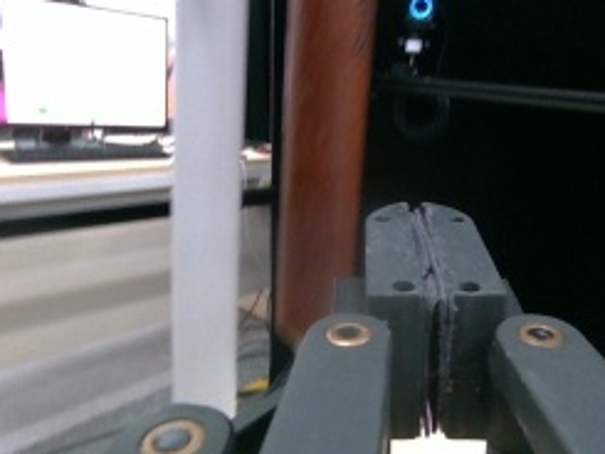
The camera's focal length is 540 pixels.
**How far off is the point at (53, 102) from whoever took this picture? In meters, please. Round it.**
1.6 m

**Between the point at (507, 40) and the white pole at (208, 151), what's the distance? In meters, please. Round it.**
1.2 m

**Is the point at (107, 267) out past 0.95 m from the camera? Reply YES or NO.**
YES

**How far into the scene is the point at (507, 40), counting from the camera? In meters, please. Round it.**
1.2 m

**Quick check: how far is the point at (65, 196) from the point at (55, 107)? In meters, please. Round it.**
0.4 m

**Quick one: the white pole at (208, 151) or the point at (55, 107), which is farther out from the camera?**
the point at (55, 107)

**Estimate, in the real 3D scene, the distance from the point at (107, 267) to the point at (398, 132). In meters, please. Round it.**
0.9 m

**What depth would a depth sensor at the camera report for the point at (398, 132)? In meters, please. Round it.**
1.4 m

